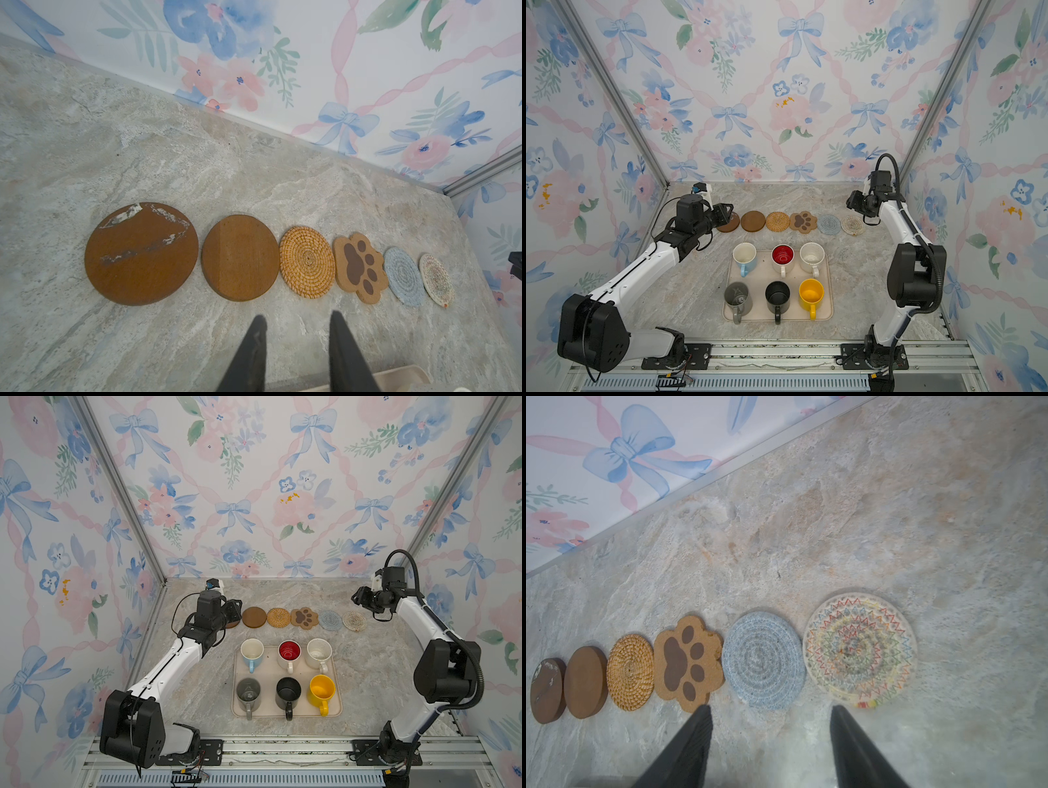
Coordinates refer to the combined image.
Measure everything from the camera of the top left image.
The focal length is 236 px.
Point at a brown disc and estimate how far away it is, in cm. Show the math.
Position in the image: (142, 253)
Opposite edges: (115, 211), (167, 296)
Size in the image = sqrt((167 - 115)^2 + (296 - 211)^2) = 100 px
Real size ≈ 10.8 cm
Distance = focal length * real size / size in the image = 236 * 10.8 / 100 = 25.5 cm
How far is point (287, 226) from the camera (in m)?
0.39
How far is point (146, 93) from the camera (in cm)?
37.4
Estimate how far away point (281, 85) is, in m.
0.43
